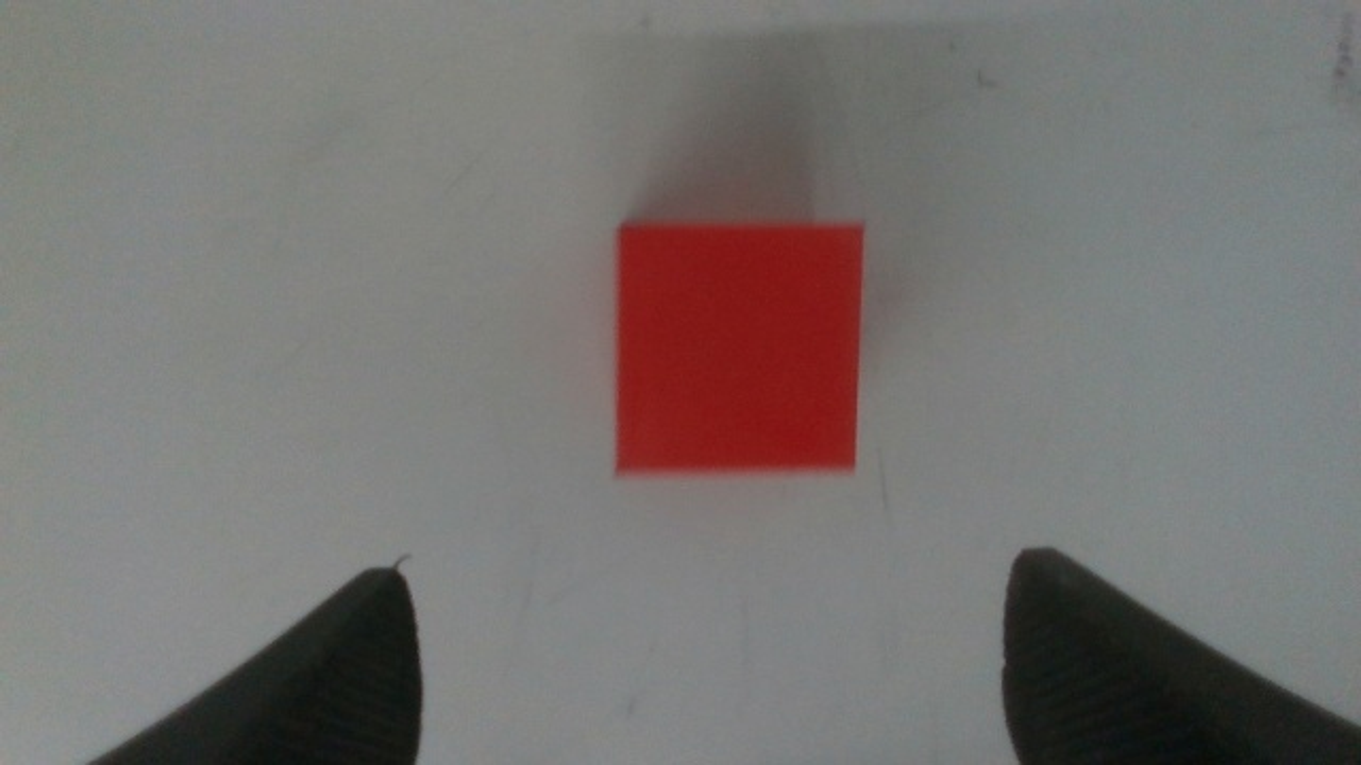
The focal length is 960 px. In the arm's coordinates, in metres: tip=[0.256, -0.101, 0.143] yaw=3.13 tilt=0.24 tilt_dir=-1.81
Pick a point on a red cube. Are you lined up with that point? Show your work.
Red cube: at (738, 294)
Spot straight below the gripper: (686, 470)
Offset right in the picture ≈ 0.013 m
Offset up in the picture ≈ 0.035 m
Picture right, in the arm's axes = (cos(yaw), sin(yaw)) = (cos(3.13), sin(3.13)) = (-1.000, 0.012)
Picture up, in the arm's axes = (-sin(yaw), cos(yaw)) = (-0.012, -1.000)
Move = offset right · picture right + offset up · picture up = 0.013 · (-1.000, 0.012) + 0.035 · (-0.012, -1.000) = (-0.013, -0.035) m
Goal = tip + move = (0.256, -0.101) + (-0.013, -0.035) = (0.243, -0.136) m
Length of the move = √((-0.013)² + (-0.035)²) = 0.037 m
Lined up (within 0.02 m)? 0.037 ≥ 0.02, so no
